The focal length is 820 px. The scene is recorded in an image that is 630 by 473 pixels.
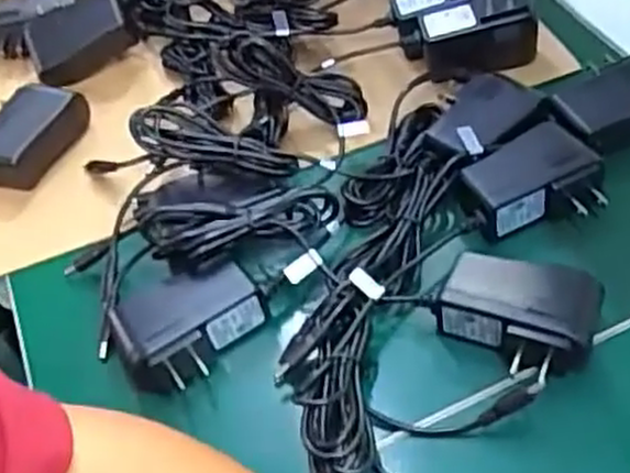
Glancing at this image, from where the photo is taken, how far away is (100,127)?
55.0 centimetres

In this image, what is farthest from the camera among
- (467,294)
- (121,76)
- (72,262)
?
(121,76)

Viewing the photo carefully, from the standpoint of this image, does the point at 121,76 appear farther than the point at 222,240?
Yes

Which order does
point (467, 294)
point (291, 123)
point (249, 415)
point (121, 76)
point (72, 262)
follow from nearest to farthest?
1. point (467, 294)
2. point (249, 415)
3. point (72, 262)
4. point (291, 123)
5. point (121, 76)

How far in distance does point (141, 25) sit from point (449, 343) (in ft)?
1.155

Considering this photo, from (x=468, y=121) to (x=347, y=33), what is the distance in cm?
12.7

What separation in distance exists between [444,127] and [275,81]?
0.113 meters

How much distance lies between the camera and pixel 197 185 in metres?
0.465

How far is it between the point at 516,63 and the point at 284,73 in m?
0.148

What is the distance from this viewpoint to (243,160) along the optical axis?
450 mm

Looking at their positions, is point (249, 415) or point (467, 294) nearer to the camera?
point (467, 294)

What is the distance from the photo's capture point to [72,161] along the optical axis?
53.1 cm

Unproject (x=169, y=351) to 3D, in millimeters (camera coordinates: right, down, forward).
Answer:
(-69, 55, 395)

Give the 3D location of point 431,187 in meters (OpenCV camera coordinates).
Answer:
(0.064, -0.027, 0.447)

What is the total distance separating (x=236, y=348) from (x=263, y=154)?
104 mm

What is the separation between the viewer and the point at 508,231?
1.419 feet

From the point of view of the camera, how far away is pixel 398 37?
1.729ft

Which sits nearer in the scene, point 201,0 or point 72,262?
point 72,262

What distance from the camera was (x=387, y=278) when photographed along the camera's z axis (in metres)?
0.414

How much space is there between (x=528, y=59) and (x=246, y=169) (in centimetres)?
19.9

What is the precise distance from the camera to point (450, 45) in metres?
0.506

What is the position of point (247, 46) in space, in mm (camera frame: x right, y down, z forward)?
(-40, -113, 492)

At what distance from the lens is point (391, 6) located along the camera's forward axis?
532mm
